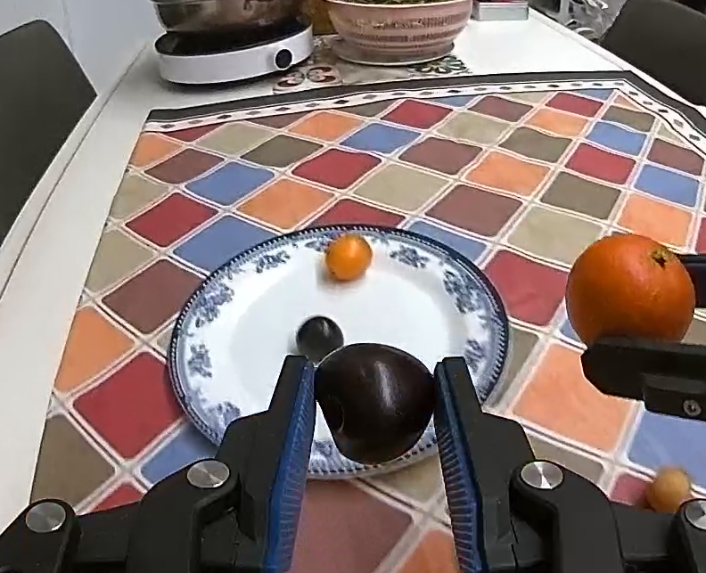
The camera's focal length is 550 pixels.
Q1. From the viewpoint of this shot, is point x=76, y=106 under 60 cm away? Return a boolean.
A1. False

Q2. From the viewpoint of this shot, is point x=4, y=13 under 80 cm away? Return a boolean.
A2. False

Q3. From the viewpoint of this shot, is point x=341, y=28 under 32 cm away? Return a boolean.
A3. False

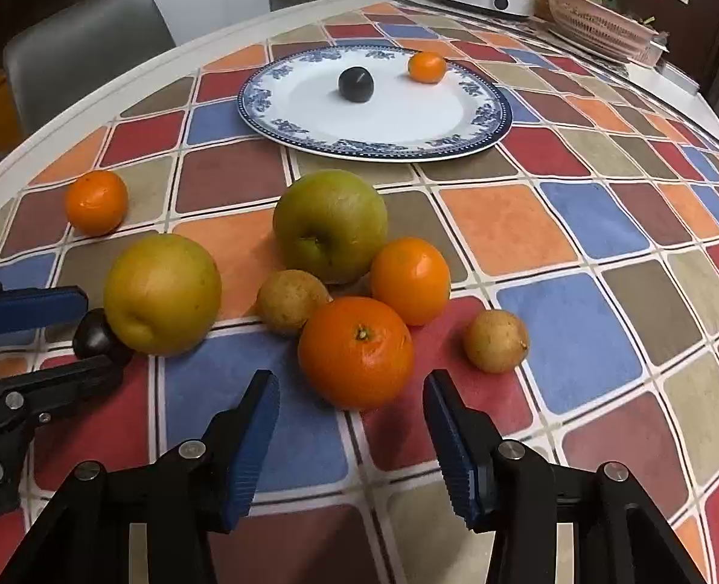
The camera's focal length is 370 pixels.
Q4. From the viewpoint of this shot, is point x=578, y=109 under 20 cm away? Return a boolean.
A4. False

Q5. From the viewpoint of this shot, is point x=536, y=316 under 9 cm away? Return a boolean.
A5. False

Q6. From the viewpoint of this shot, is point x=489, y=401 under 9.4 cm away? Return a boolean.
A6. False

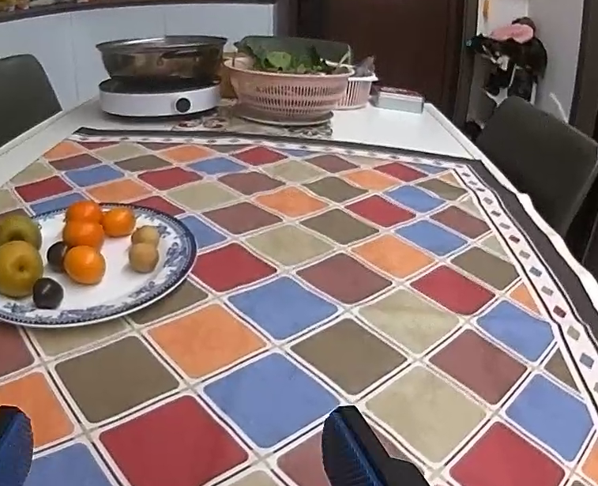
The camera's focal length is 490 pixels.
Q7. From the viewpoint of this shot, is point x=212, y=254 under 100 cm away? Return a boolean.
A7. True

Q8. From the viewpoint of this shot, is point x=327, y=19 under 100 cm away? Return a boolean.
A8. False

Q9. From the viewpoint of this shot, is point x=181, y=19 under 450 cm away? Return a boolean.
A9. True

